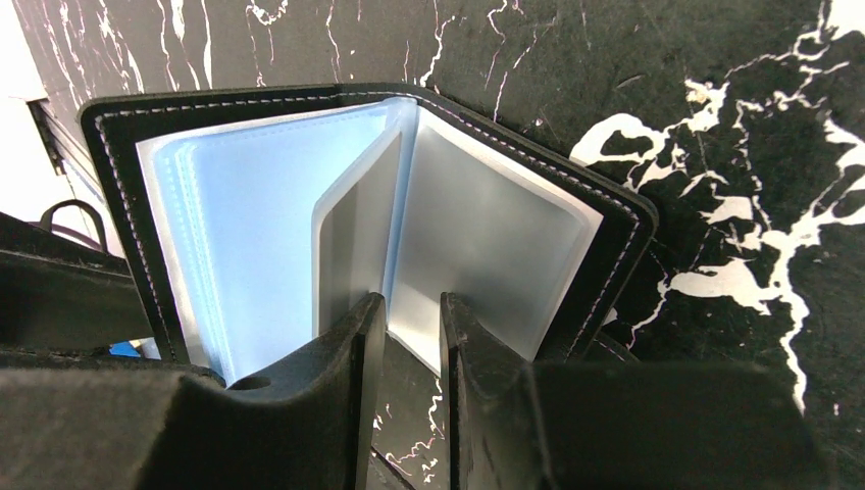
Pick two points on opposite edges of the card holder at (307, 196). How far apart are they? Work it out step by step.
Physical size ≈ 12.7 cm
Edge pixels: (123, 242), (653, 211)
Apparent size = √((653 − 123)² + (242 − 211)²) = 531 px
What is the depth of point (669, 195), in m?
0.096
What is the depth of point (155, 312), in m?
0.127
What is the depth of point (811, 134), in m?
0.077
